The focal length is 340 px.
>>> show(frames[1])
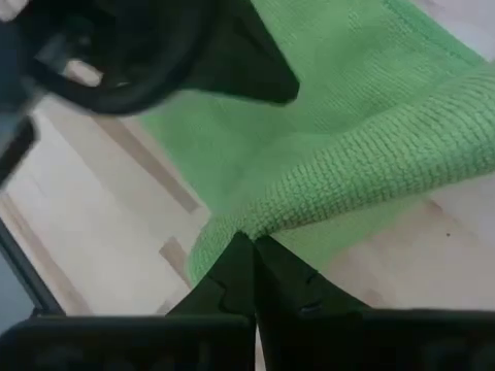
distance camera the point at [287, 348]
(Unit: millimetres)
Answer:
It's about 67 mm away.
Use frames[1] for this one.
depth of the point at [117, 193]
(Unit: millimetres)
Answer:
About 231 mm from the camera.
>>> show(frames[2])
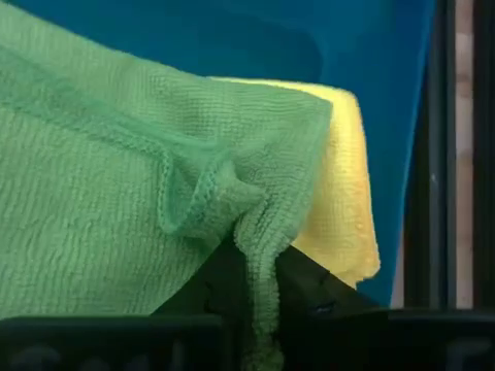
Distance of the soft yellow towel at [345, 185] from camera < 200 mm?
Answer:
yep
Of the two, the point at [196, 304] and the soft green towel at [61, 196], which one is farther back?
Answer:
That would be the soft green towel at [61, 196].
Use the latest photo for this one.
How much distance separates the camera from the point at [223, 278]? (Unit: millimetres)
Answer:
About 72 mm.
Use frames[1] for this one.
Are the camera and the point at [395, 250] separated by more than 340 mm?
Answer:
nope
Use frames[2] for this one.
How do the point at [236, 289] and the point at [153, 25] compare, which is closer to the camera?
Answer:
The point at [236, 289], by the look of it.
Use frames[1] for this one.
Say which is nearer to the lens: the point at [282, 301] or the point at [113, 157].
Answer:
I'd say the point at [282, 301].
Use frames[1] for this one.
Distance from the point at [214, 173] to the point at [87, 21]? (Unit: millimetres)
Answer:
113 mm
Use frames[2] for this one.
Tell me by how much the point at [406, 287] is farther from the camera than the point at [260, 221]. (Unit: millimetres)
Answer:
The point at [406, 287] is 129 mm farther back.
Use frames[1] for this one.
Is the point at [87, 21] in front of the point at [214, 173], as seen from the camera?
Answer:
yep
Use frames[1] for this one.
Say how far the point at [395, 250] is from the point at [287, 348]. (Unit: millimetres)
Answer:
My estimate is 129 mm.
